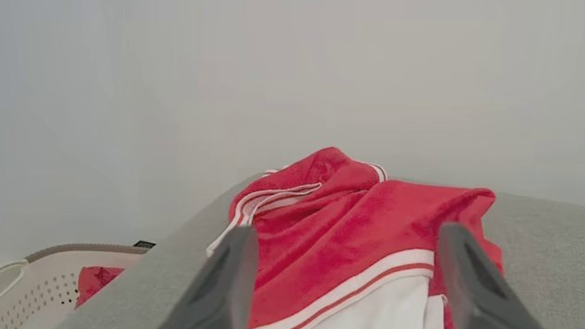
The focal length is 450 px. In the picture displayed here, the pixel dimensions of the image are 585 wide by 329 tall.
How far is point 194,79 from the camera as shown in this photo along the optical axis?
31.30 inches

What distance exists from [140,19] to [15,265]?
0.446 metres

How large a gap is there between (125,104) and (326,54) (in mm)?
403

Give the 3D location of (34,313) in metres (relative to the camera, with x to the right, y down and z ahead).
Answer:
(-0.425, 0.247, 0.798)

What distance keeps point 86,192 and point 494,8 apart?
0.771m

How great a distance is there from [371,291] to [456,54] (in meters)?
0.453

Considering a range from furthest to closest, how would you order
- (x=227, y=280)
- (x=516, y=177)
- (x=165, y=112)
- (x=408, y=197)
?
(x=165, y=112) > (x=516, y=177) > (x=408, y=197) > (x=227, y=280)

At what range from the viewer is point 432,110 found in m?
0.663

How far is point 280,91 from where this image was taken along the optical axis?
2.435ft

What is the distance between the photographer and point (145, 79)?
0.831 metres

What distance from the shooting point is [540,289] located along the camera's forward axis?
0.321m

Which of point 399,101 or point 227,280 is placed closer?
point 227,280

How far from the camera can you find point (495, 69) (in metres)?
0.607

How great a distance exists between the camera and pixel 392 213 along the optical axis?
32.6 centimetres

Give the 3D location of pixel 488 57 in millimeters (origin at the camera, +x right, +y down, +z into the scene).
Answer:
(272, -150, 603)

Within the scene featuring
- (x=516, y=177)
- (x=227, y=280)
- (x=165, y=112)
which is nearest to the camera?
(x=227, y=280)

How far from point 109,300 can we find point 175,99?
502 mm

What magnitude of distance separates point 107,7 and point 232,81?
0.816ft

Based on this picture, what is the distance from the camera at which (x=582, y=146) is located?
60.4 centimetres

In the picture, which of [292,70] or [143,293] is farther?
[292,70]

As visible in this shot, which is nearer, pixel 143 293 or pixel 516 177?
pixel 143 293

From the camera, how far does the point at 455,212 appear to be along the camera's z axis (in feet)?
0.981

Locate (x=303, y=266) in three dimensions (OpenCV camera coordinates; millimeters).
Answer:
(7, 69, 307)
